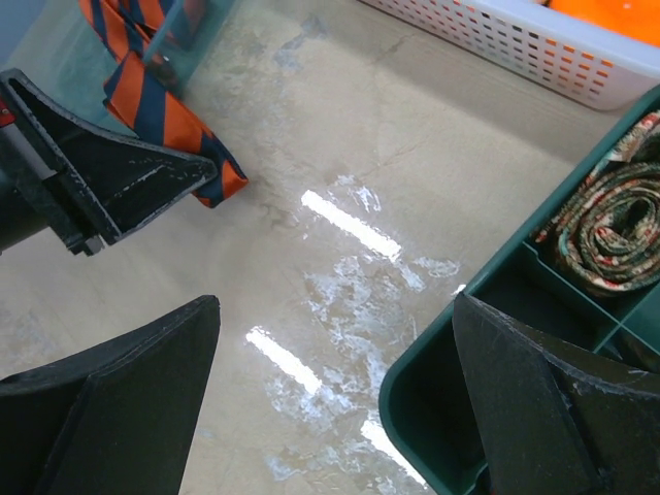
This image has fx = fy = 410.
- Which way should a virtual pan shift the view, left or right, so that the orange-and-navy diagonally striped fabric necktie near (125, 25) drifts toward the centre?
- Left.
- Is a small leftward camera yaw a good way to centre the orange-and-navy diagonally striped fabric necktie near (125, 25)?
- Yes.
